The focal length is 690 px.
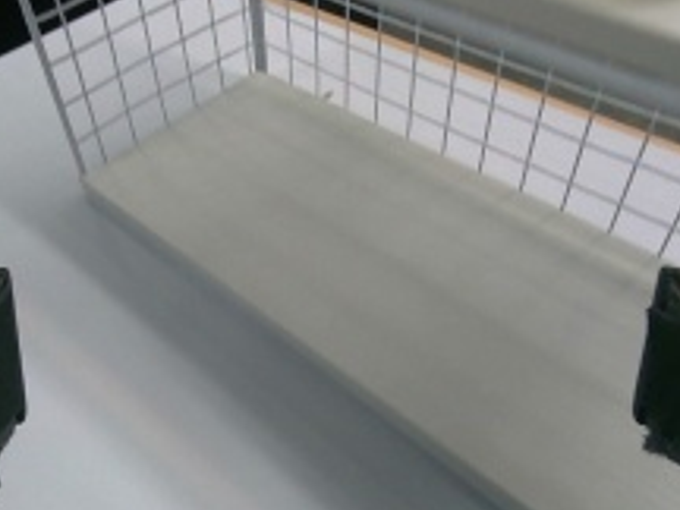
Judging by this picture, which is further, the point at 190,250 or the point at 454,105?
the point at 454,105

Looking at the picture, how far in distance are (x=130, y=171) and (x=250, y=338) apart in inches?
5.46

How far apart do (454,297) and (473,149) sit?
0.133 meters

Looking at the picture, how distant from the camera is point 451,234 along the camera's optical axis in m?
0.361

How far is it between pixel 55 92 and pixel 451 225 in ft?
0.744

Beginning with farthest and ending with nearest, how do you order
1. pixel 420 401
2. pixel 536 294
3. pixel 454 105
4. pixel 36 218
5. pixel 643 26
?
pixel 454 105, pixel 36 218, pixel 536 294, pixel 420 401, pixel 643 26

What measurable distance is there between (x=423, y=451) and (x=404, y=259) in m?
0.099

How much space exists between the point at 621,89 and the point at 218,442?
8.65 inches

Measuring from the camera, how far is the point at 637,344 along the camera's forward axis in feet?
1.028

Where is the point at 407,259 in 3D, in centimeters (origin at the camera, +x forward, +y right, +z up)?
(35.0, 3.3, -0.2)

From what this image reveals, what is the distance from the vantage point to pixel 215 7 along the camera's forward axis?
0.567m

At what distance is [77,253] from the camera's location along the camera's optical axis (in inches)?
14.80

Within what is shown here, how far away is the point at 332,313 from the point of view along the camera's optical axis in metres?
0.326

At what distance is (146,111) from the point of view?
0.461 meters

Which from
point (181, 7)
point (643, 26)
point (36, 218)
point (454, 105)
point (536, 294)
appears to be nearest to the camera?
point (643, 26)

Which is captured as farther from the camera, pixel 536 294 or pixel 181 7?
pixel 181 7

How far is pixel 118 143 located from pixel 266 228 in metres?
0.143

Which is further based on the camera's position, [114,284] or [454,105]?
[454,105]

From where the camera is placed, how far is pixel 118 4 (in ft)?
1.890

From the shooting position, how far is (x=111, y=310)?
348 millimetres

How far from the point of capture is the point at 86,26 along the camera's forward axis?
0.552 metres

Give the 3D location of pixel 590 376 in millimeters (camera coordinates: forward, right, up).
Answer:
(302, 105, -52)

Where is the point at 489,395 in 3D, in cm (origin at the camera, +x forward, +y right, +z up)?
(29.6, 6.2, -5.9)
